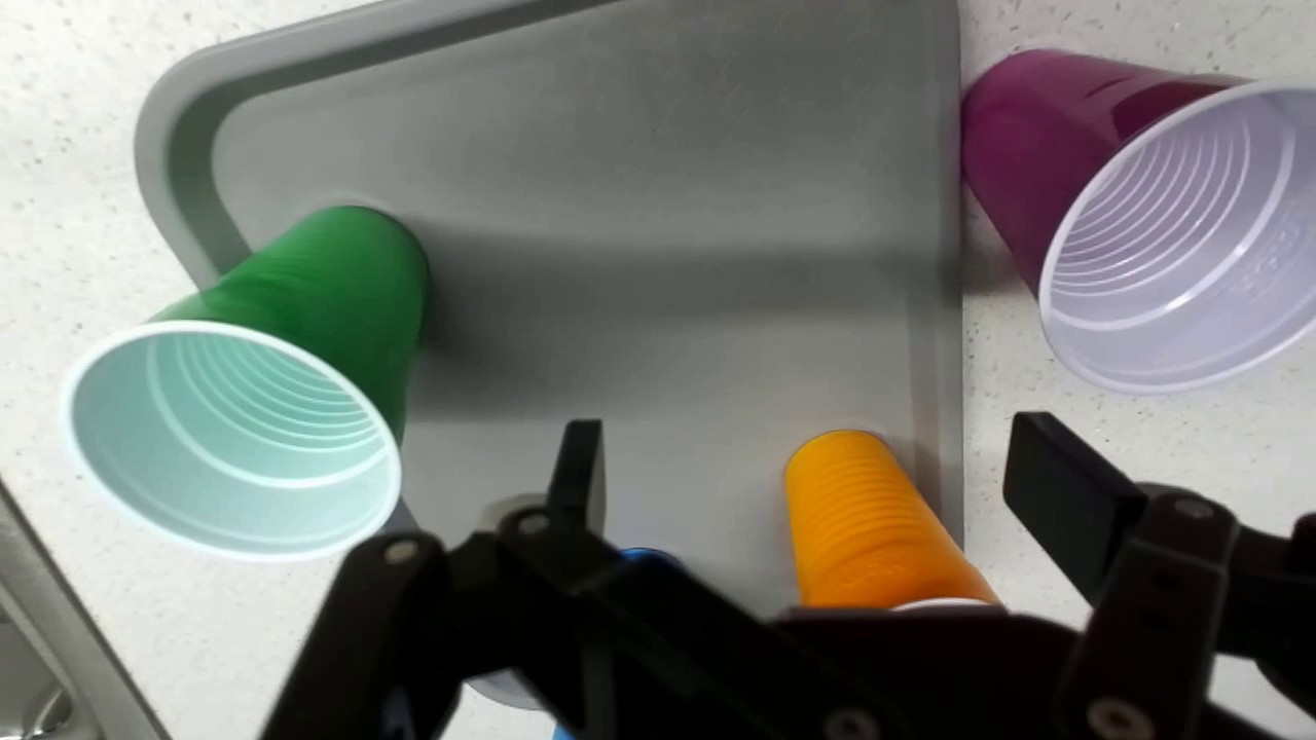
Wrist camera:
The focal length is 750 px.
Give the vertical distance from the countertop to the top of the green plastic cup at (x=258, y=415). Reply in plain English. Measured up from the countertop, the highest point of the green plastic cup at (x=258, y=415) is at 12.2 centimetres.
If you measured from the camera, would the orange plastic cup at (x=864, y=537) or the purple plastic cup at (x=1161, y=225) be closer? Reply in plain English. Comparing how far the orange plastic cup at (x=864, y=537) and the purple plastic cup at (x=1161, y=225) are from the camera, the nearer is the purple plastic cup.
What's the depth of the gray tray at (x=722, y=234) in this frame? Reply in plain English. The distance between the lens and the gray tray at (x=722, y=234) is 31.6 centimetres.
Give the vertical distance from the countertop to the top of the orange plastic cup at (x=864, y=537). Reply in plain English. The top of the orange plastic cup at (x=864, y=537) is 10.9 centimetres above the countertop.
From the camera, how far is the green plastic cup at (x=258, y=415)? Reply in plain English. From the look of it, the green plastic cup at (x=258, y=415) is 27.3 centimetres from the camera.
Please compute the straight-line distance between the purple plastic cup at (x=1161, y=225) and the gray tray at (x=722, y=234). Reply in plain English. distance from the purple plastic cup at (x=1161, y=225) to the gray tray at (x=722, y=234) is roughly 15.7 centimetres
